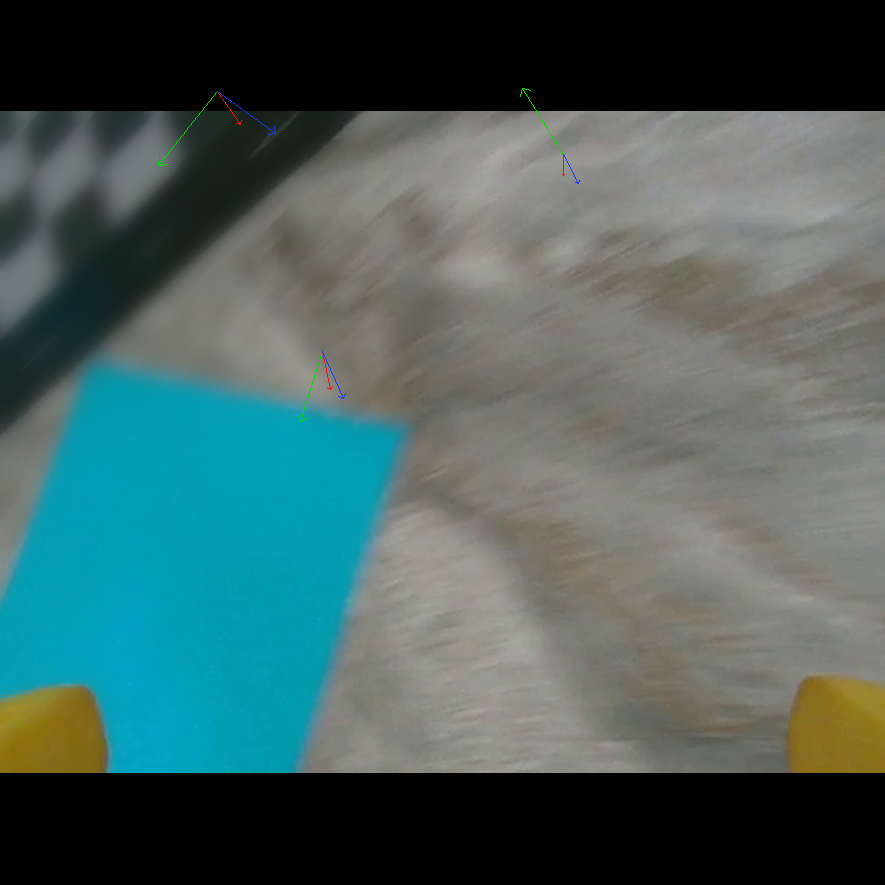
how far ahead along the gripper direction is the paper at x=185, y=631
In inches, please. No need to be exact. 6 inches
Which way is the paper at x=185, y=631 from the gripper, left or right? Left
